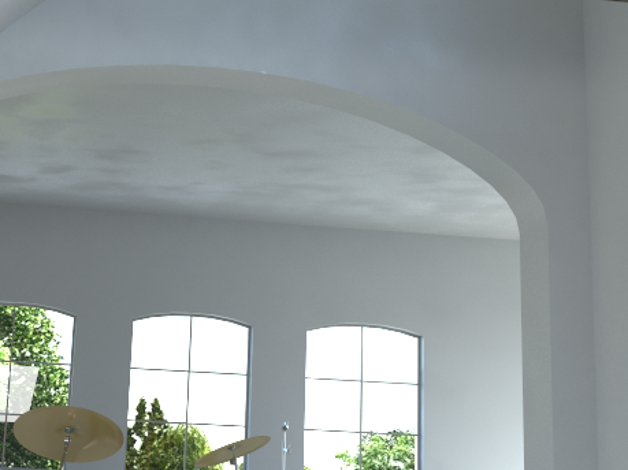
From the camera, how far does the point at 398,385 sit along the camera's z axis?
32.7 feet

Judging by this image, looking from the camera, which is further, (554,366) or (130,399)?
(130,399)

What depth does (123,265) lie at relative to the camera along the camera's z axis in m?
9.46

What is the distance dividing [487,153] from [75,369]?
533 centimetres

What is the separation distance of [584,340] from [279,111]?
2310 millimetres

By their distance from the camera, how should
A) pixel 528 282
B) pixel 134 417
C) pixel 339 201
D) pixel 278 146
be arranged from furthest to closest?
pixel 134 417 → pixel 339 201 → pixel 278 146 → pixel 528 282

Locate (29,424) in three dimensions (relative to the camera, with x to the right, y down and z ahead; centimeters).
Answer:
(-158, 105, 671)

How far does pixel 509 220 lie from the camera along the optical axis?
30.8 ft

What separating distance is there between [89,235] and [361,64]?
17.1ft

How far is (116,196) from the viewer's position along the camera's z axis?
885 centimetres

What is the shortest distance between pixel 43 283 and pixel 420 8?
536 cm

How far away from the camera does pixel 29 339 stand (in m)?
9.30

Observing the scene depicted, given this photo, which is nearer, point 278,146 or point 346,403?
point 278,146

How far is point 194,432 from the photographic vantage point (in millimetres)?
9506

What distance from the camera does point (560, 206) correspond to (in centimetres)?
473

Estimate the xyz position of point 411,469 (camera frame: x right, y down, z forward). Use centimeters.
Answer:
(74, 183, 987)

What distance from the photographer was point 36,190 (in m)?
8.72

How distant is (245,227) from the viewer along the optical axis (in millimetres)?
9742

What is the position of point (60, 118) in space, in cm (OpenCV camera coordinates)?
(-140, -65, 661)

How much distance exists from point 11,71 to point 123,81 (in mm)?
486

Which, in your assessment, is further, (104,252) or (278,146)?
(104,252)

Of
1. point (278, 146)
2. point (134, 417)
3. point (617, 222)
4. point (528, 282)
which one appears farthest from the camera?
point (134, 417)

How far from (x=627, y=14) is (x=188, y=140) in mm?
3151
